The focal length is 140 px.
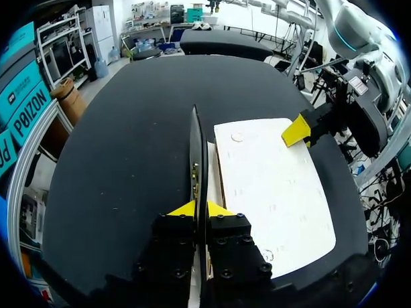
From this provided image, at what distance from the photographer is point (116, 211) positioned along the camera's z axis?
15.9 cm

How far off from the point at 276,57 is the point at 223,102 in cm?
482.9

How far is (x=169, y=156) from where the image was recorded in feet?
0.709

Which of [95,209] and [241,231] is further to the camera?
[95,209]

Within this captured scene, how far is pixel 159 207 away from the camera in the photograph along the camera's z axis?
0.171m

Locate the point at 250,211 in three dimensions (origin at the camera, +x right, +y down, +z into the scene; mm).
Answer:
(43, 55, 123)

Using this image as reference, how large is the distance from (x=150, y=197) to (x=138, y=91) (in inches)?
11.67

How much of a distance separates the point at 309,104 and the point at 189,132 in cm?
40.6

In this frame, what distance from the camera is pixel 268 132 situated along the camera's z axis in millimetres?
185

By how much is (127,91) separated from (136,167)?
10.45 inches

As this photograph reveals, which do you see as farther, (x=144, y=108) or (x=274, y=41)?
(x=274, y=41)

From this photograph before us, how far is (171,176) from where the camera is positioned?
0.197 m

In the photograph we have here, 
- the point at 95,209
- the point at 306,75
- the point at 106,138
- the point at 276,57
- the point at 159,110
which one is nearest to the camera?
the point at 95,209

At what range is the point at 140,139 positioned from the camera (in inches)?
9.17

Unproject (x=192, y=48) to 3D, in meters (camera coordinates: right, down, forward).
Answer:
(-0.083, -0.734, 0.786)

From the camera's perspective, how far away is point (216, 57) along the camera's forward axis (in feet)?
1.663

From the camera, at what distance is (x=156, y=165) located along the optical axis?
0.205m

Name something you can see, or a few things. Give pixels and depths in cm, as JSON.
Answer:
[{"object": "bag", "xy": [272, 187], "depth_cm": 14.3}]
